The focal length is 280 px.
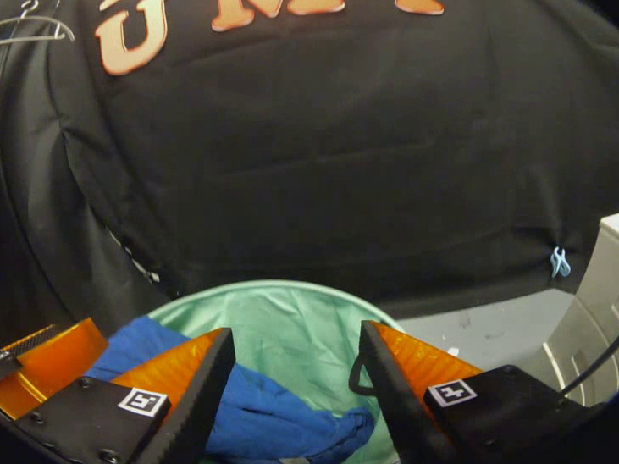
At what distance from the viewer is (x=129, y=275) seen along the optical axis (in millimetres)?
836

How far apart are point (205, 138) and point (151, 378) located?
0.707m

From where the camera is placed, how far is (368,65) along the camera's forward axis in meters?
0.546

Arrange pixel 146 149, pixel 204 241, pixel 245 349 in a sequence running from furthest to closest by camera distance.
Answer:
pixel 204 241 > pixel 146 149 > pixel 245 349

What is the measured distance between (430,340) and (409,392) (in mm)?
890

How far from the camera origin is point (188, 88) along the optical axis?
585 millimetres

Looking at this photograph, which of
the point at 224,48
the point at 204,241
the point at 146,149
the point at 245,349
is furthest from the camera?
the point at 204,241

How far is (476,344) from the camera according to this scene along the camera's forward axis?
0.723 metres

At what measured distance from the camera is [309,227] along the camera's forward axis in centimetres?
76.7

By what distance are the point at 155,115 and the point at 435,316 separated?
3.852 feet

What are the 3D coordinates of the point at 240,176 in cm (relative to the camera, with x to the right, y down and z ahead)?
(-18.4, -16.9, 70.4)

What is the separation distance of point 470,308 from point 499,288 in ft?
0.503

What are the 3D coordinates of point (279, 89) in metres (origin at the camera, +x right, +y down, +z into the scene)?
(-0.068, -0.400, 0.588)

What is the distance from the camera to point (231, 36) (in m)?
0.514

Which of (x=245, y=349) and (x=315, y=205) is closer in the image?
(x=245, y=349)

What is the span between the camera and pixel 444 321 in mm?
838

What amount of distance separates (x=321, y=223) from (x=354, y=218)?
93mm

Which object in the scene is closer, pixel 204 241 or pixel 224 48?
pixel 224 48

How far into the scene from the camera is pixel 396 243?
779mm

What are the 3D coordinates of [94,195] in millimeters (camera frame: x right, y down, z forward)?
(-748, -133, 727)

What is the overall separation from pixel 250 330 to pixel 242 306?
5.9 centimetres

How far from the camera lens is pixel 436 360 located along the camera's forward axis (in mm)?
96

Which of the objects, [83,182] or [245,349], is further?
[83,182]
